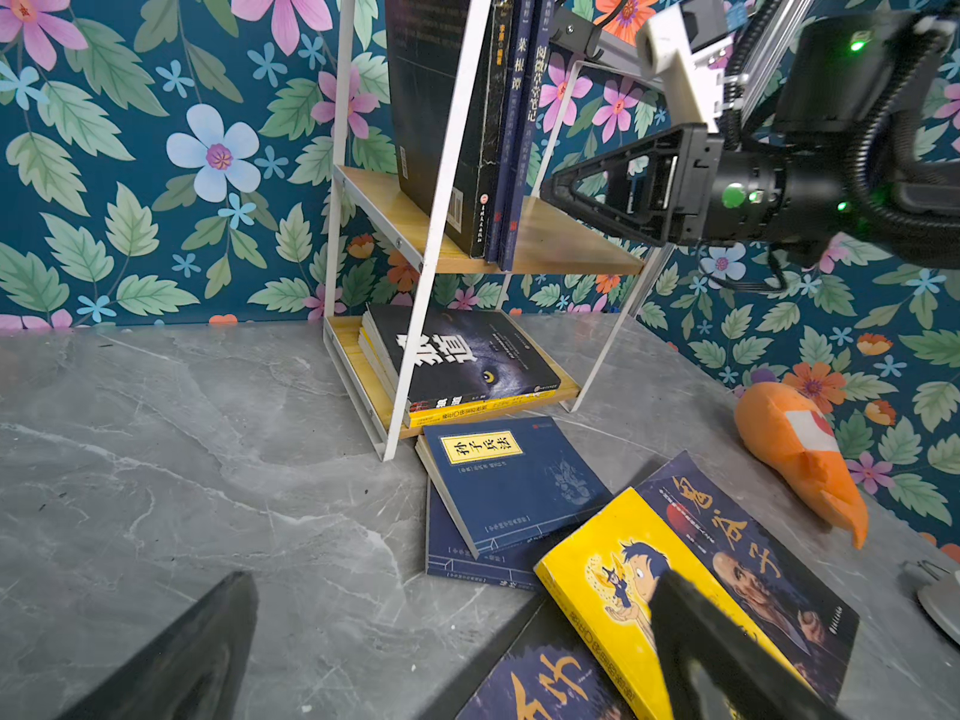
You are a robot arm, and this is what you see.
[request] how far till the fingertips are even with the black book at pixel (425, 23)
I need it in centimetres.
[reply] around 27.4 centimetres
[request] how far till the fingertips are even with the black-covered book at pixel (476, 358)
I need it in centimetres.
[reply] around 37.2 centimetres
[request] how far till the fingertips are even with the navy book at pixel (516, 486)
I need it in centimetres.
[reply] around 24.0 centimetres
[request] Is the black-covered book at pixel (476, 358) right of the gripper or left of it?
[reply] right
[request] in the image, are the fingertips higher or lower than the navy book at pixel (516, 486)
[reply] lower
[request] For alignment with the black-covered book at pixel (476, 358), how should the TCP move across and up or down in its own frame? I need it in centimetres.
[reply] 3.0 centimetres right; 12.2 centimetres down
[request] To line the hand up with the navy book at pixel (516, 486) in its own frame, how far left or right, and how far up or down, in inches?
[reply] 2.5 inches right; 7.5 inches down
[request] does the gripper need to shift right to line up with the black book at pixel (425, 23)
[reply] no
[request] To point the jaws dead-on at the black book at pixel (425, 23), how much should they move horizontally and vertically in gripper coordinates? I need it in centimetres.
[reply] 1.6 centimetres left; 15.8 centimetres up
